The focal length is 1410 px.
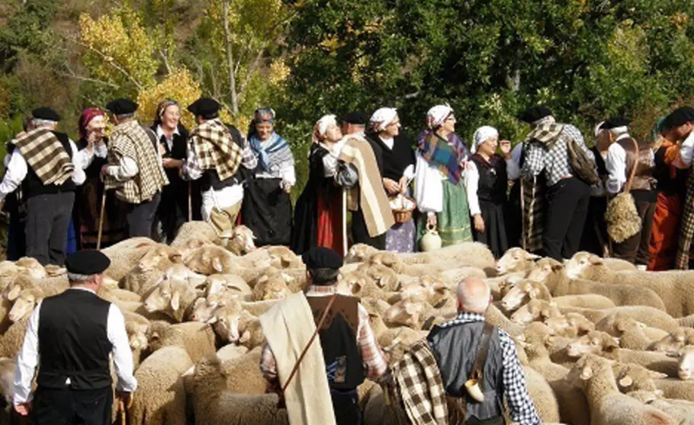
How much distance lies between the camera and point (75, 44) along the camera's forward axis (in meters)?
42.5

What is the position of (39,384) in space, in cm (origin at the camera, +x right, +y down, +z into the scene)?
(-181, 101, 832)

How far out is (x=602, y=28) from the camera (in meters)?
20.1

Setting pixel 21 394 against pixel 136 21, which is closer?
pixel 21 394

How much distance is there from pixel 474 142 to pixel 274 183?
218 centimetres

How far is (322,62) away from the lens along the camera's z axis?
20.5 m

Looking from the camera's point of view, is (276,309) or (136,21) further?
(136,21)

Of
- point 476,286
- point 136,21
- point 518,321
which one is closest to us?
point 476,286

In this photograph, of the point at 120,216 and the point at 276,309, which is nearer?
the point at 276,309

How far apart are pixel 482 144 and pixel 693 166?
222 centimetres

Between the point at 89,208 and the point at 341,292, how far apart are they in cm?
621

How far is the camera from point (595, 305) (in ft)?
41.3

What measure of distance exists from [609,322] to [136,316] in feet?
12.3

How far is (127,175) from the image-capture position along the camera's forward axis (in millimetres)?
14180

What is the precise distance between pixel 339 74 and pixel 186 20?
1035 inches

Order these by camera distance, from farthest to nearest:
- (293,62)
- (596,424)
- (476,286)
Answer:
(293,62) > (596,424) > (476,286)

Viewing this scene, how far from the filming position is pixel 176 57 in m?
38.7

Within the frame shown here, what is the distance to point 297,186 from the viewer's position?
20.4 m

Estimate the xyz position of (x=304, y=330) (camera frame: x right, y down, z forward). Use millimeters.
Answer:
(-240, 668, 8023)

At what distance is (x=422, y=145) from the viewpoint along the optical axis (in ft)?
47.9

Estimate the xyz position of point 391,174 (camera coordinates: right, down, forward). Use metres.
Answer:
(0.46, -0.39, 14.65)

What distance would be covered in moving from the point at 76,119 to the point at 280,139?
82.1 feet

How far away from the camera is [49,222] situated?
14.1 metres
